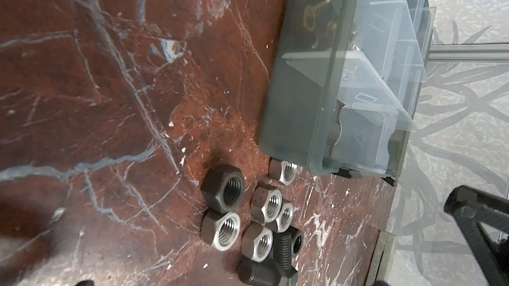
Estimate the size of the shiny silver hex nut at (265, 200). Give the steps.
Real span ≈ 2.7 cm
Endpoints: (263, 223), (268, 185)
Span in pixels = √((268 − 263)² + (223 − 185)²) = 38 px
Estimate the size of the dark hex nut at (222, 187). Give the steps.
Real span ≈ 2.6 cm
Endpoints: (215, 209), (231, 165)
Span in pixels = √((231 − 215)² + (209 − 165)²) = 47 px
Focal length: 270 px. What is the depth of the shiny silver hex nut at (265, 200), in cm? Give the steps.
Distance from the camera = focal length × real span / span in pixels = 270 × 2.7 / 38 = 19.2 cm
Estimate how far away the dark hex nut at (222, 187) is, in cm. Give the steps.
Distance from the camera = focal length × real span / span in pixels = 270 × 2.6 / 47 = 14.9 cm
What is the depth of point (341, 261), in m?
0.421
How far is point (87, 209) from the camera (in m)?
0.110
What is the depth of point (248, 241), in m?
0.197
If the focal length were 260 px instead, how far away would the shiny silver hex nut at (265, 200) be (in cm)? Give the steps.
Distance from the camera = focal length × real span / span in pixels = 260 × 2.7 / 38 = 18.5 cm
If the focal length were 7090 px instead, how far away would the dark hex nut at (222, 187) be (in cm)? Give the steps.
Distance from the camera = focal length × real span / span in pixels = 7090 × 2.6 / 47 = 392.2 cm
